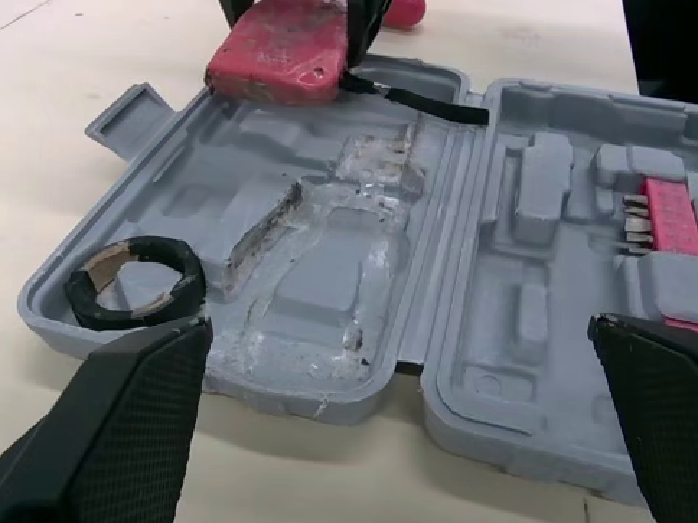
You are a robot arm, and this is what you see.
the spot at pixel <378, 316> z distance from camera (centimeters)	18.9
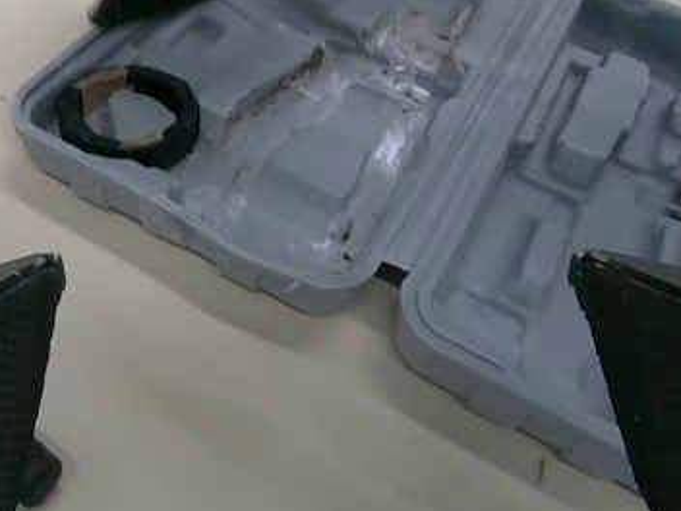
the spot at pixel <41, 318> z distance from camera (centimeters)	9.0
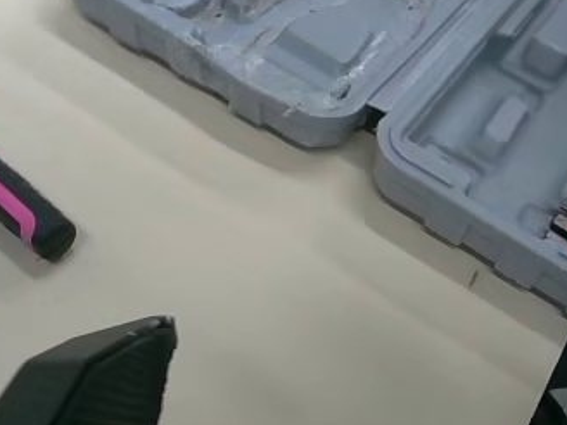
the spot at pixel <191, 273> z distance from camera (centimeters)	19.7
